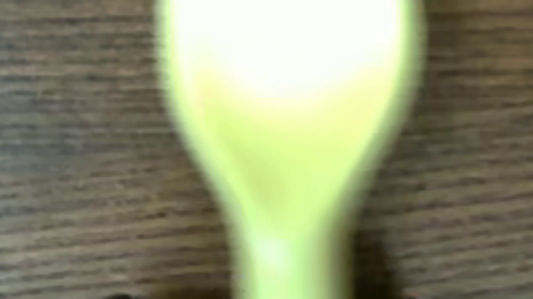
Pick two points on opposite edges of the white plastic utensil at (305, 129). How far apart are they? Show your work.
True span ≈ 3.0 cm
Edges: (178, 129), (396, 129)
Span in the image = 396 - 178 = 218 px
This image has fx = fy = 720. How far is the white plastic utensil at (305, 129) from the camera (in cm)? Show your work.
Depth = focal length × true span / span in the image = 720 × 3.0 / 218 = 9.9 cm
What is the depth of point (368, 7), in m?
0.099
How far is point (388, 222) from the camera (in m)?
0.101
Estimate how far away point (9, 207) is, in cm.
10.1
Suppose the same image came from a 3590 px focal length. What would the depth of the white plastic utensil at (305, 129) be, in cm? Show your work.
Depth = focal length × true span / span in the image = 3590 × 3.0 / 218 = 49.4 cm
